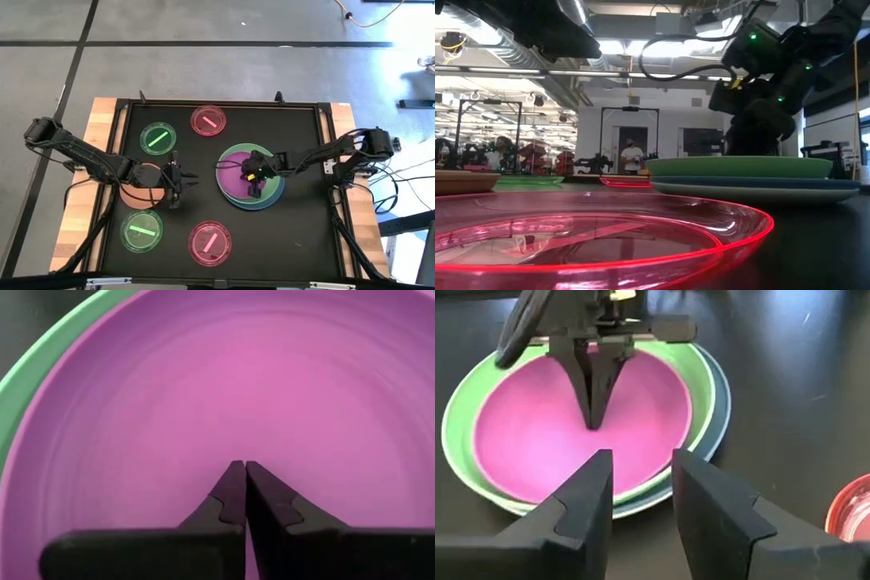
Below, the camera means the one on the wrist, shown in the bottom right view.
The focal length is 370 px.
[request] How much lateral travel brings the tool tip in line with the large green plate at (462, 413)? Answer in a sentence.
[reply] Measured left/right from the fingertips, the large green plate at (462, 413) sits 144 millimeters left.
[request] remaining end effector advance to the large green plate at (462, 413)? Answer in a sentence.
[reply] To be level with the large green plate at (462, 413), the gripper must still advance 215 millimeters.
